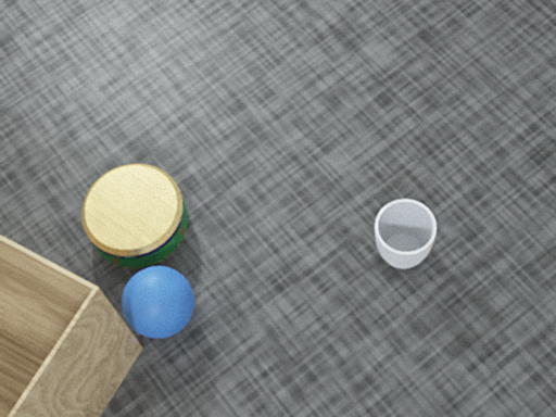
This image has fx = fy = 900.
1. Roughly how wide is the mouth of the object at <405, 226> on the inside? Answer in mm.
Approx. 43 millimeters.
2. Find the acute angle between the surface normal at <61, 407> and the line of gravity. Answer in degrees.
Approx. 90 degrees.
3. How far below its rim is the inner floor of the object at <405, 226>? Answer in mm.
Approx. 47 millimeters.
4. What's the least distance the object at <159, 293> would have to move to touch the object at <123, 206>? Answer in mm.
Approx. 15 millimeters.
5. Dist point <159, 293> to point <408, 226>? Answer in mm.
Approx. 212 millimeters.
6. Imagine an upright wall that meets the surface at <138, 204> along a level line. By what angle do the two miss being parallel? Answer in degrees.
Approx. 90 degrees.
